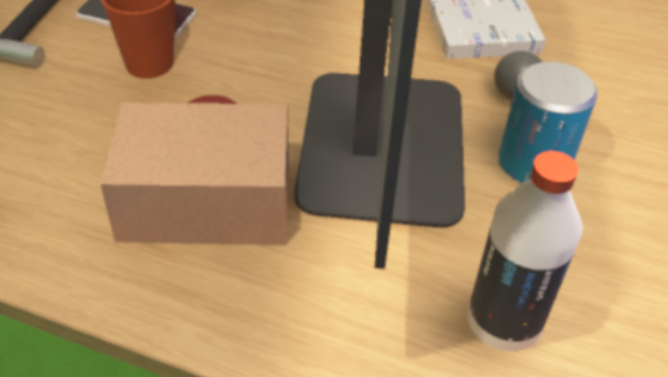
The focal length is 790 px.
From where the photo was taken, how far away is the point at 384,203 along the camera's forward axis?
52.2 centimetres

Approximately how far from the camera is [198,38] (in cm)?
98.4

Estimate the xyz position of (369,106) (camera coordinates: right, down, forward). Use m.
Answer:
(0.035, -0.082, 0.785)

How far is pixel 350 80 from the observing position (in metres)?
0.920

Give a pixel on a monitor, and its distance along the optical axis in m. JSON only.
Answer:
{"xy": [433, 106], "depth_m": 0.894}

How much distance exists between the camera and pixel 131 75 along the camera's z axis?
0.930 meters

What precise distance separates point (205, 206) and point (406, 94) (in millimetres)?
317

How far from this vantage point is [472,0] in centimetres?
101.8

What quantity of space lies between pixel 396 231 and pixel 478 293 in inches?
5.04

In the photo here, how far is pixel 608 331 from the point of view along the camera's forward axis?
2.344 ft

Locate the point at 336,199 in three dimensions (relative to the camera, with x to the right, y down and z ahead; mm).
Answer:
(2, 10, 793)

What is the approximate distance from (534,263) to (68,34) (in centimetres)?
66.6

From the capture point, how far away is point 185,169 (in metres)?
0.711

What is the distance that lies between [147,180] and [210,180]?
5.7cm

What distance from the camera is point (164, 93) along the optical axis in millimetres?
910
